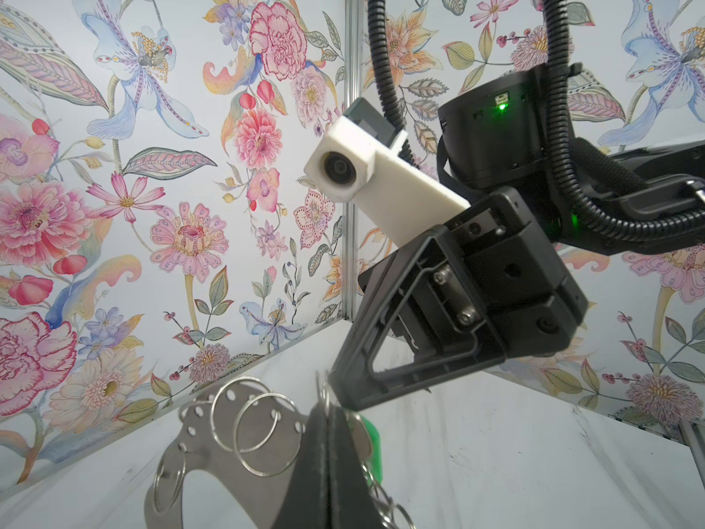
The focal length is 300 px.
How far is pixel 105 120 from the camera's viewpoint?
419mm

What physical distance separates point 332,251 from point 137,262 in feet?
1.723

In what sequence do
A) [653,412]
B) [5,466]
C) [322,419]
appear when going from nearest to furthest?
[322,419] → [5,466] → [653,412]

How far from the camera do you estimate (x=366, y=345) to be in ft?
0.413

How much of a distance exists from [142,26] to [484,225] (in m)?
0.599

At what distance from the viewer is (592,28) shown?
0.555 meters

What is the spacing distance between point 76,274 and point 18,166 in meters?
0.152

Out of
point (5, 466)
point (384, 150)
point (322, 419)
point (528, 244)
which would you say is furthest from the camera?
point (5, 466)

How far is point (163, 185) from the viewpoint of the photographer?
49.8 centimetres

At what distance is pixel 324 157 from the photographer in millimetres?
155

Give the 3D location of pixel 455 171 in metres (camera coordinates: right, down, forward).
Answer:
(0.072, -0.062, 0.216)

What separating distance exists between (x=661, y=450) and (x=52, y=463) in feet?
3.129

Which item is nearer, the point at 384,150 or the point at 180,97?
the point at 384,150

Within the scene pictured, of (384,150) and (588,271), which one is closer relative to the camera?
(384,150)

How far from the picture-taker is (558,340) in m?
0.129

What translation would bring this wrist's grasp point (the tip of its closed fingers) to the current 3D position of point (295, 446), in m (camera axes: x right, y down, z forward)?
(-0.011, 0.010, 0.008)

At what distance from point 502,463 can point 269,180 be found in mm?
657

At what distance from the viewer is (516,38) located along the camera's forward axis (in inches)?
24.39

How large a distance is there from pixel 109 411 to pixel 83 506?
0.492 ft

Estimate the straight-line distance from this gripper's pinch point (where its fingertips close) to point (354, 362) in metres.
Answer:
0.029

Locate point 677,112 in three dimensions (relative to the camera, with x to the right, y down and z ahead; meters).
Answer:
(0.522, -0.231, 0.523)

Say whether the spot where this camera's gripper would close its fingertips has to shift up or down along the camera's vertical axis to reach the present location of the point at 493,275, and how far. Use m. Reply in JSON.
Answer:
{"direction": "up", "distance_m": 0.044}

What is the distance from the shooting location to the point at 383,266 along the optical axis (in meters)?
0.164

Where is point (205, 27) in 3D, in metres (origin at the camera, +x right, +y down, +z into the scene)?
(-0.272, -0.409, 0.514)

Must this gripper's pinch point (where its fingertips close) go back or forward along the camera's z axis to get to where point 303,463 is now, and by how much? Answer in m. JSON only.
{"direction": "back", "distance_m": 0.025}

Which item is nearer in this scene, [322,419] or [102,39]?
[322,419]

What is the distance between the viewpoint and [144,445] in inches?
17.92
